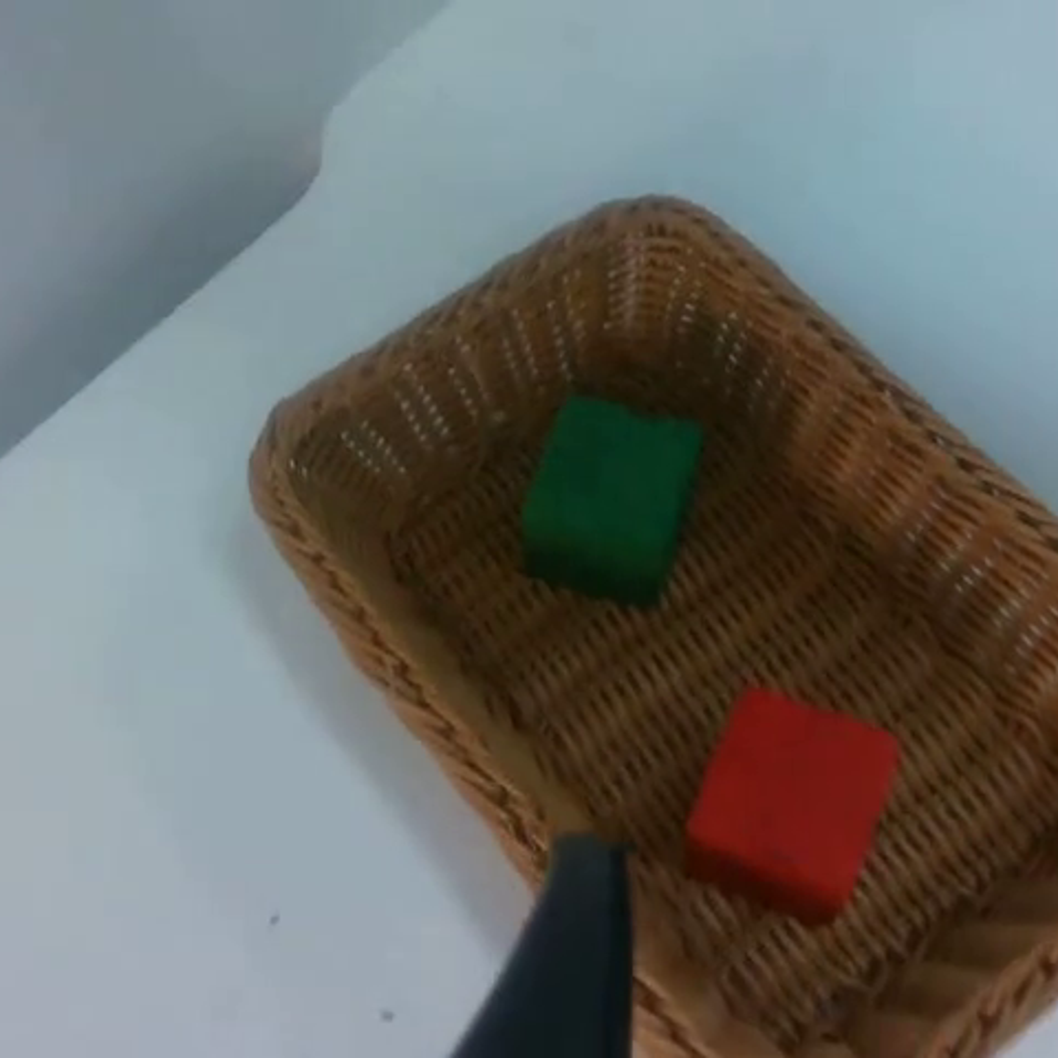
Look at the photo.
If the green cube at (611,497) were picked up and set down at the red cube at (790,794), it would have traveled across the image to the right.
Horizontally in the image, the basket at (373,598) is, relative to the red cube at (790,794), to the left.
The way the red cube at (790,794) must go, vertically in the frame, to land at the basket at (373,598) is up.
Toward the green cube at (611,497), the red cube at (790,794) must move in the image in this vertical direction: up.
